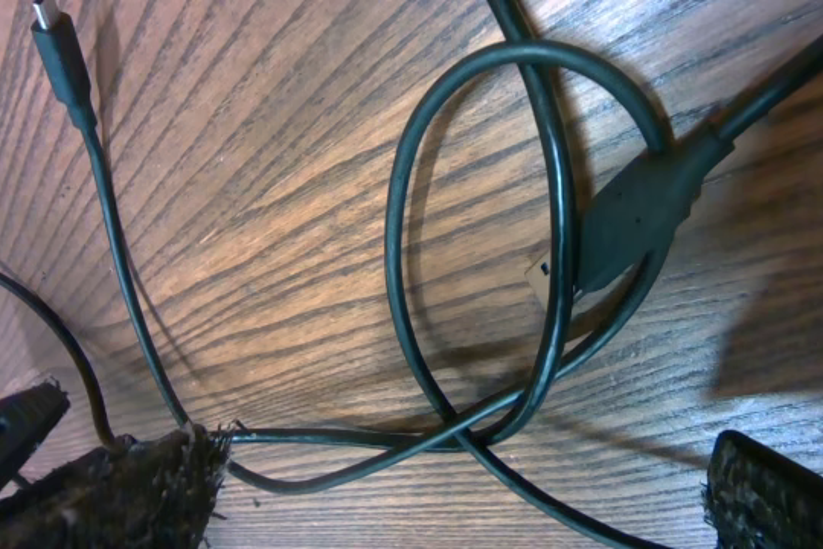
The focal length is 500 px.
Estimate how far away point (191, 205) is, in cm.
16.1
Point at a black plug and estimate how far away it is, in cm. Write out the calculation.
Location: (54, 31)
Edge pixels: (46, 69), (82, 57)
Span in pixels = sqrt((82 - 46)^2 + (69 - 57)^2) = 38 px
Physical span: about 1.1 cm
Depth = focal length * physical span / span in pixels = 500 * 1.1 / 38 = 14.5 cm
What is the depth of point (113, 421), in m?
0.256
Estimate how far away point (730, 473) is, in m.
0.089
